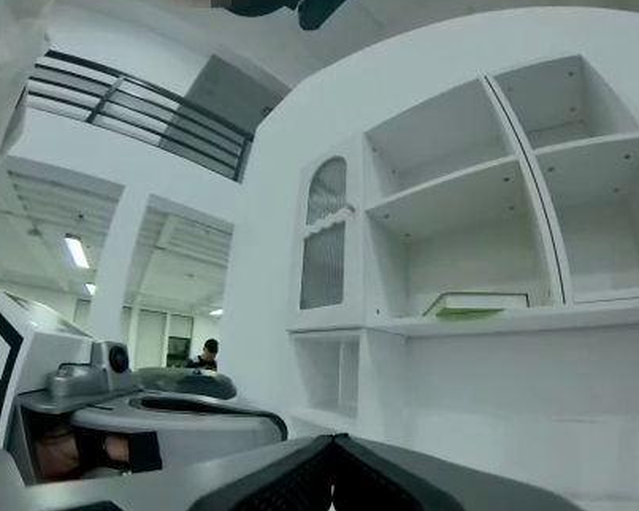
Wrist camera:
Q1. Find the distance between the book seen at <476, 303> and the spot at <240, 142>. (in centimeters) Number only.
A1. 299.8

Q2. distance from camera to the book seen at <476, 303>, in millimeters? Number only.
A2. 359

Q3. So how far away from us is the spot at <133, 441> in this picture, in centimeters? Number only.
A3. 7.5

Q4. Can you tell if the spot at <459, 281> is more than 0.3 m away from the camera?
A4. yes

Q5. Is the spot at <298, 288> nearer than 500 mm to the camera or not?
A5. no

